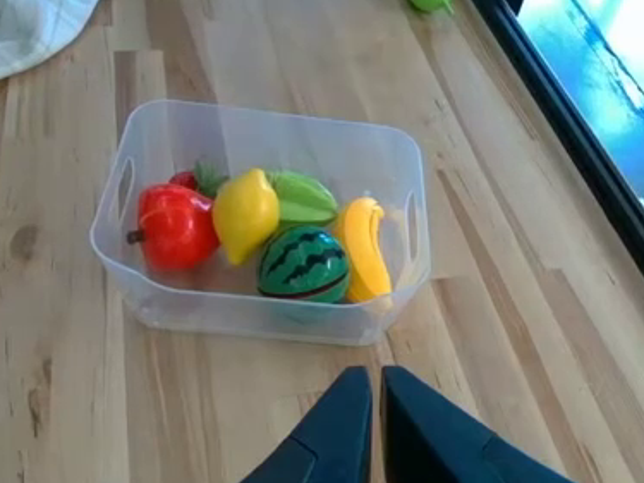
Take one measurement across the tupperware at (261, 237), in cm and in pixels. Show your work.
Actual span ≈ 16.6 cm
Endpoints: (251, 336), (275, 112)
Span in the image = sqrt((275 - 251)^2 + (336 - 112)^2) = 225 px
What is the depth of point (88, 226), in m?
0.416
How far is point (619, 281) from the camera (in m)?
0.459
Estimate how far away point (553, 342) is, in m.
0.414
